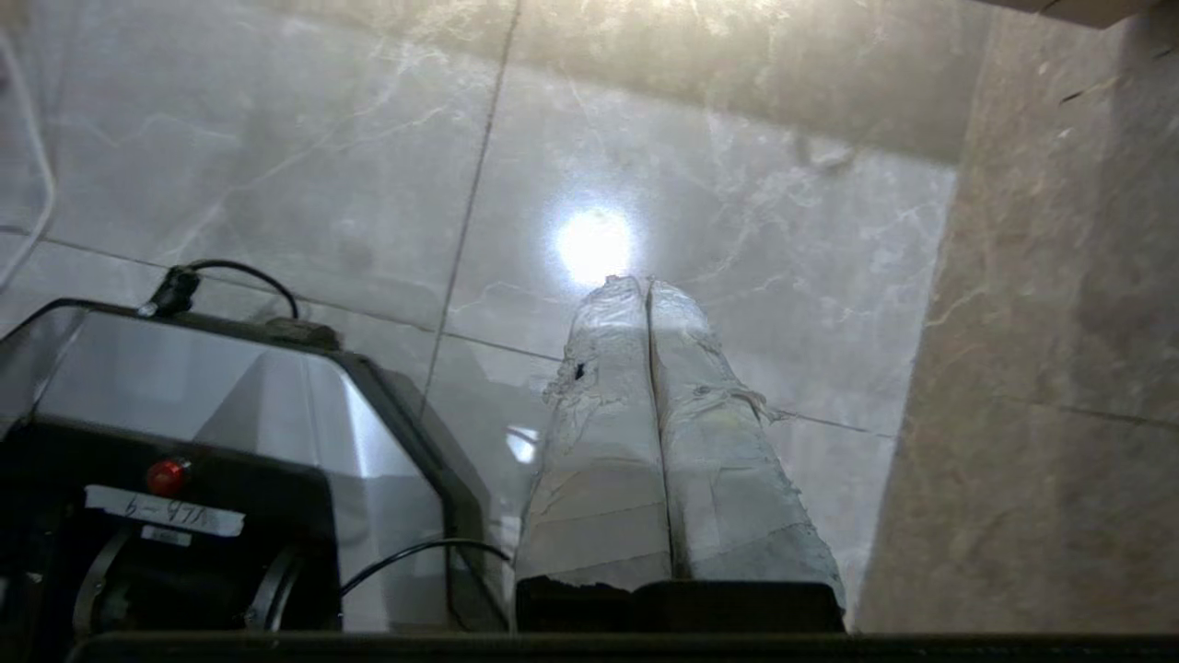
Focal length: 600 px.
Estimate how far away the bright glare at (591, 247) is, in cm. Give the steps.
Real span ≈ 8.7 cm
Edges: (559, 254), (630, 240)
Span in the image = √((630 − 559)² + (254 − 240)²) = 72 px
Distance from the camera = focal length × real span ÷ span in the image = 600 × 8.7 ÷ 72 = 72.5 cm
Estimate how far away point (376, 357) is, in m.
0.708
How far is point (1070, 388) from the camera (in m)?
0.491
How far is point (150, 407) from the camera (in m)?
0.466
